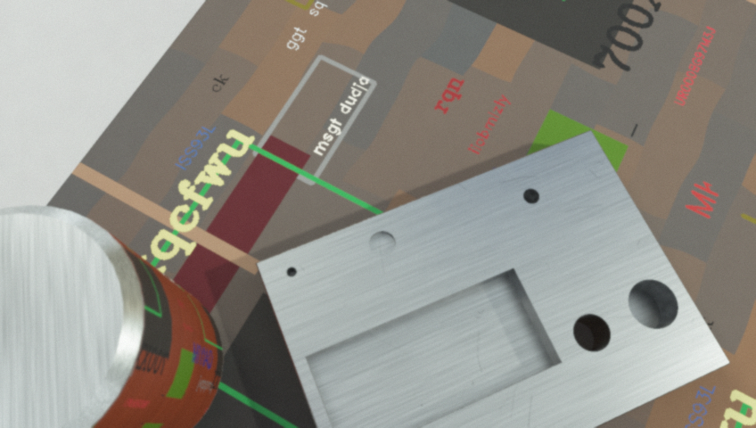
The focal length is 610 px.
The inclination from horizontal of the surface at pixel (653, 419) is 0°.
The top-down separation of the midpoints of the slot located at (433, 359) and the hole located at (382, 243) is 54 millimetres.
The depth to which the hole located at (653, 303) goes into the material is 17 millimetres.
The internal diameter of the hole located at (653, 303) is 22 millimetres.
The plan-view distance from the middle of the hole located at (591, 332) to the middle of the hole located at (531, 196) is 65 millimetres.
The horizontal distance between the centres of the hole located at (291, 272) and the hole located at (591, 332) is 130 millimetres.
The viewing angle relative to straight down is 19°.
